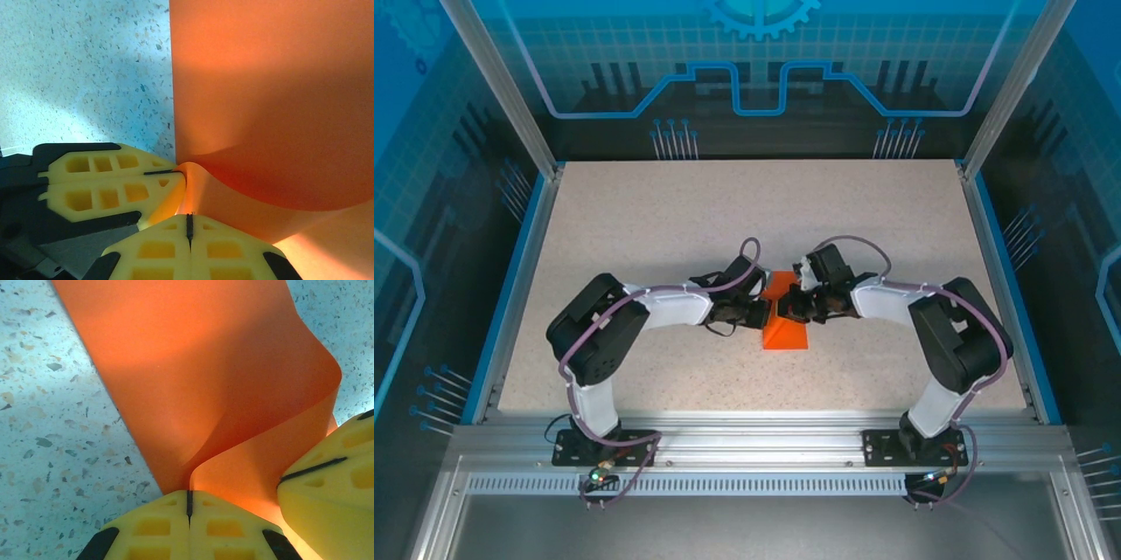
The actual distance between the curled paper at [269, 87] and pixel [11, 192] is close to 10.8cm.
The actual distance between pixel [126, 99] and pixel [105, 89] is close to 2.7cm.
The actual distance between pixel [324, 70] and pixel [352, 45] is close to 1.0cm.
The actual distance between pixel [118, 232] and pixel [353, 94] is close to 9.3cm.
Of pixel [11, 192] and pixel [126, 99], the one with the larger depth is pixel [126, 99].
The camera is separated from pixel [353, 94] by 7.0cm.
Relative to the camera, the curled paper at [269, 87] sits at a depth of 8.6cm.
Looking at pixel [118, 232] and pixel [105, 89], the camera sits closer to pixel [118, 232].
